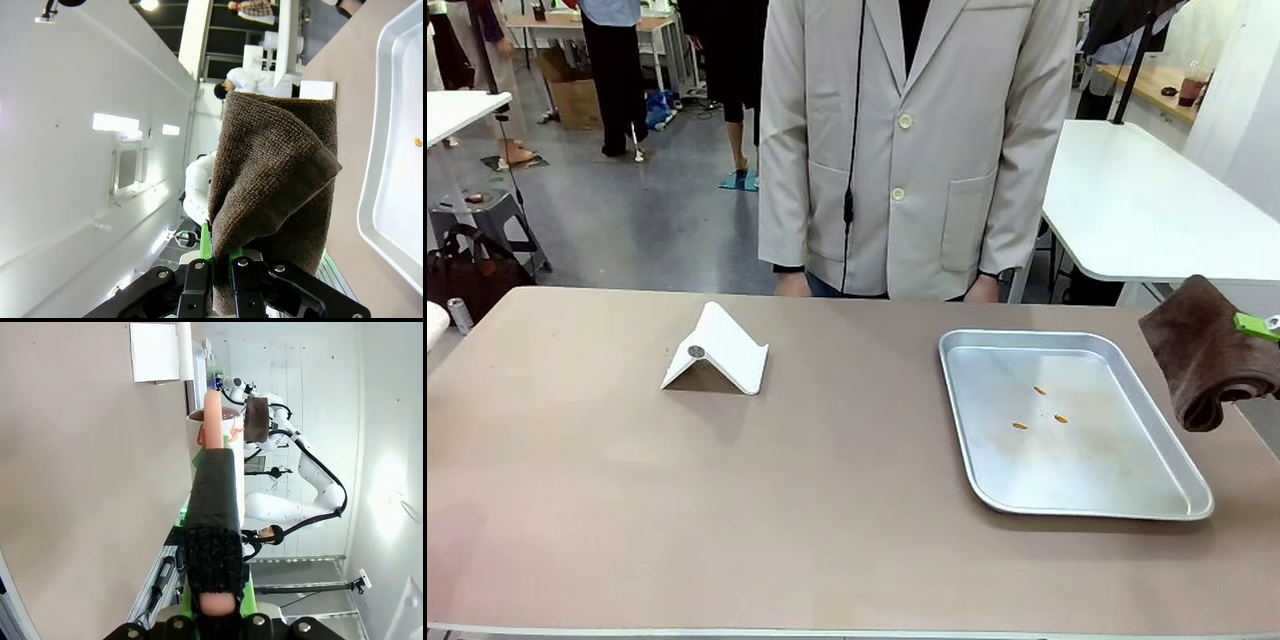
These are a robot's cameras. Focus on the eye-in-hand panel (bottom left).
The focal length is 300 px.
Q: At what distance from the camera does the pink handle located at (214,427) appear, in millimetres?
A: 162 millimetres
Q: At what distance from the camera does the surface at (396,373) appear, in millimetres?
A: 2561 millimetres
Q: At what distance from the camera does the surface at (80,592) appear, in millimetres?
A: 292 millimetres
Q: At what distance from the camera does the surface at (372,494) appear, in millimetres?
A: 3344 millimetres
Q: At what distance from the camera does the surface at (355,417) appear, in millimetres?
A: 3697 millimetres
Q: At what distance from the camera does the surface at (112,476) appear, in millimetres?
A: 386 millimetres
